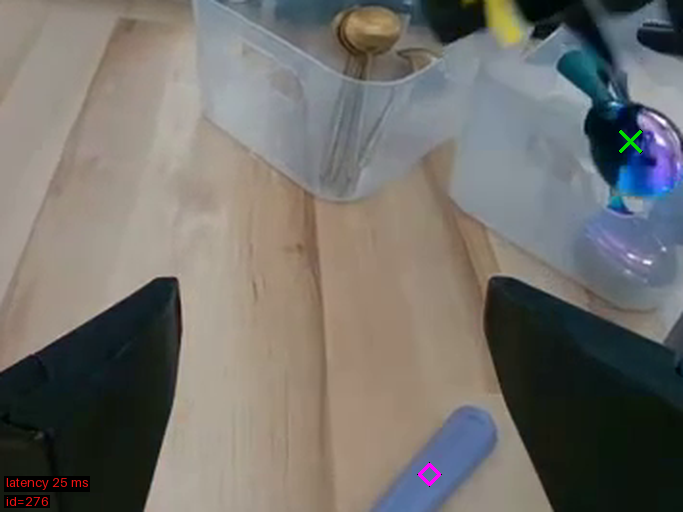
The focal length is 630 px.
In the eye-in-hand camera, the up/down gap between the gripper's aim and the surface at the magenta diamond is 12.1 centimetres down.
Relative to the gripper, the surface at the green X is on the right.
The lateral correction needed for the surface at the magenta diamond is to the right.
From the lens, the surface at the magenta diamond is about 22.7 centimetres away.
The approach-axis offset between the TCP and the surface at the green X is 15.6 centimetres.
